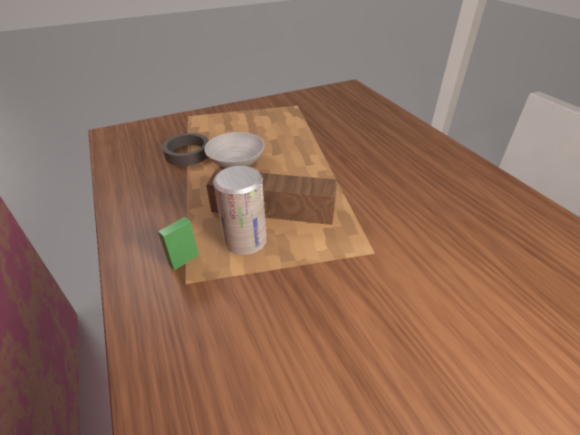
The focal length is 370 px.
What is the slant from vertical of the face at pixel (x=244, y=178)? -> Around 90 degrees.
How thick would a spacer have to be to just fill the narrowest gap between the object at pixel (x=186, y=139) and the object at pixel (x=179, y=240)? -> Around 0.247 meters.
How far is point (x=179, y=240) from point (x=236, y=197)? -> Around 0.109 meters.
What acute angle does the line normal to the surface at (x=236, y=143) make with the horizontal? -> Around 41 degrees.
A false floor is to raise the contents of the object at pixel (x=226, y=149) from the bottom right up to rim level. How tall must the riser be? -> Around 0.038 meters.
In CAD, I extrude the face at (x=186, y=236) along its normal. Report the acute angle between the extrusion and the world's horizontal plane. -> Around 0 degrees.
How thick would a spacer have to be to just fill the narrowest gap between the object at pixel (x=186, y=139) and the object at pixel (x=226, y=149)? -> Around 0.017 meters.
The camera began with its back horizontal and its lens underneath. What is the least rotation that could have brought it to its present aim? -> Around 49 degrees.
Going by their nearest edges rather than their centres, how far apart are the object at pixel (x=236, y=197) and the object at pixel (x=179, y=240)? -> Around 0.041 meters.
